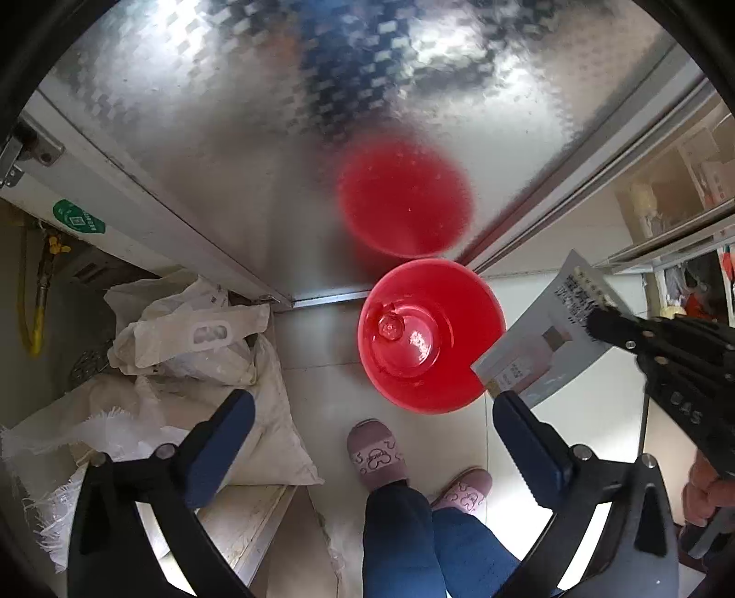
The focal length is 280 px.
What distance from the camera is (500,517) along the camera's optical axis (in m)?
0.533

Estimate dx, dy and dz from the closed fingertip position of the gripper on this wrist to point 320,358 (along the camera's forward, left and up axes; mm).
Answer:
(453, 106, -75)

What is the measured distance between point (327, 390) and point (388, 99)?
55.3 cm

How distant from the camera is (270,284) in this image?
0.401 meters

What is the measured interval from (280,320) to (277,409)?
0.691ft

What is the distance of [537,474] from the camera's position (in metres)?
0.063

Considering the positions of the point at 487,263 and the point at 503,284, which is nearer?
the point at 487,263

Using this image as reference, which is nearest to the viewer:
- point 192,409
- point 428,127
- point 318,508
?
point 428,127

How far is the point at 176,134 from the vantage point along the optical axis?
0.315 ft

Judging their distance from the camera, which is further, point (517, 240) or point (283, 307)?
point (283, 307)

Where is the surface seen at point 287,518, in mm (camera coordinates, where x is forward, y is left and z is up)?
(346, 135, -344)

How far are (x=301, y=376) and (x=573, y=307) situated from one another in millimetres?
534

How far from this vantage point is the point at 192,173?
0.131 m

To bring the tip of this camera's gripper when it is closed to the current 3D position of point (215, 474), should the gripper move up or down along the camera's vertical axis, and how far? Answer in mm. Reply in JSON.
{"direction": "down", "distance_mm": 18}

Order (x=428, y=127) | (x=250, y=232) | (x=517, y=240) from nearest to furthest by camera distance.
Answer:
1. (x=428, y=127)
2. (x=250, y=232)
3. (x=517, y=240)

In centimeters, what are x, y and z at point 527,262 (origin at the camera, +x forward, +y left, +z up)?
(50.8, -32.3, 9.2)

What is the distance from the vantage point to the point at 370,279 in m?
0.482

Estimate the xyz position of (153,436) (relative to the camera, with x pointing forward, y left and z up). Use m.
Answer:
(0.190, 0.212, -0.127)

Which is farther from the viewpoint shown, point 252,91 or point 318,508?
point 318,508

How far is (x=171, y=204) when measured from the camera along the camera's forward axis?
0.152 metres

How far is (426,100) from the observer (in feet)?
0.369

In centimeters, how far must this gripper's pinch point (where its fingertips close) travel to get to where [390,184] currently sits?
14.4

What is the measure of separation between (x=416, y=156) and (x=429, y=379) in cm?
40.3

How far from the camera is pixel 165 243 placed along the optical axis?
0.612ft

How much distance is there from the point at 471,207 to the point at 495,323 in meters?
0.202

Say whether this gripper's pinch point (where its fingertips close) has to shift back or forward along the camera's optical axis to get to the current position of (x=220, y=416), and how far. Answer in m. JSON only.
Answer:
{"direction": "back", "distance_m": 0.052}

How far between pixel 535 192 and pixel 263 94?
234mm
